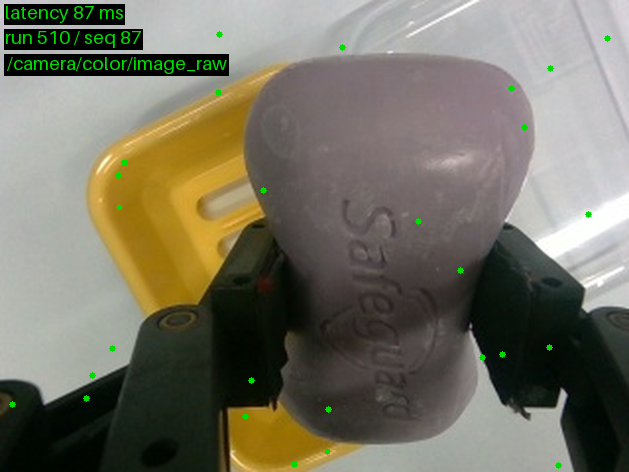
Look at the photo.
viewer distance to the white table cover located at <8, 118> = 167 millimetres
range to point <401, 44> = 158 millimetres
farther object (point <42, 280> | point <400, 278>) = point <42, 280>
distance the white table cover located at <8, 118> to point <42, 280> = 64 millimetres
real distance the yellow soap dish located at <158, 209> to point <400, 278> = 109 millimetres
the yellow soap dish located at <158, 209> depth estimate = 158 millimetres
